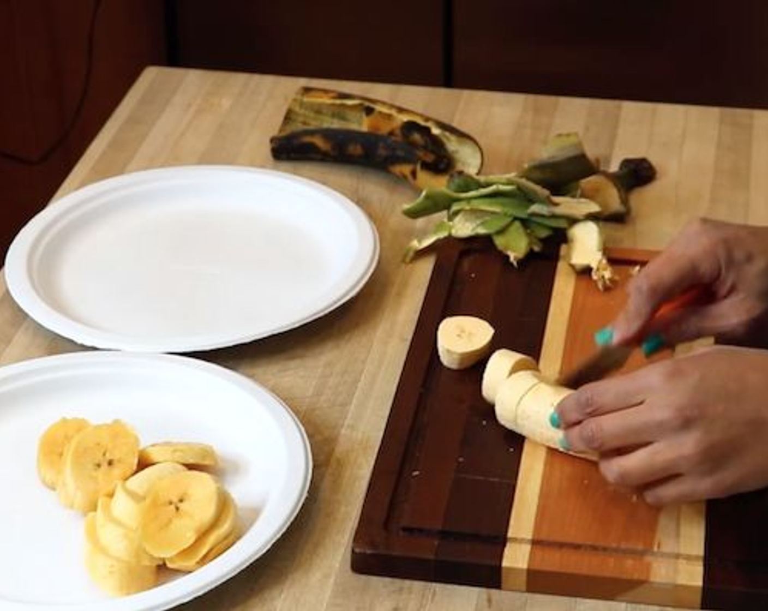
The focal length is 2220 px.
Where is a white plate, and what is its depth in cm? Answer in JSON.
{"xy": [190, 258], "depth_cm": 145.1}
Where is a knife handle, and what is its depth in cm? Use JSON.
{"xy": [683, 302], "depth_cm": 132.6}
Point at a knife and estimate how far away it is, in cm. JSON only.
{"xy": [624, 349], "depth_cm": 130.4}
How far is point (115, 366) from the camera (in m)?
1.323
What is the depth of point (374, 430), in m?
1.300
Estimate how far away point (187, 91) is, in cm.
166.4
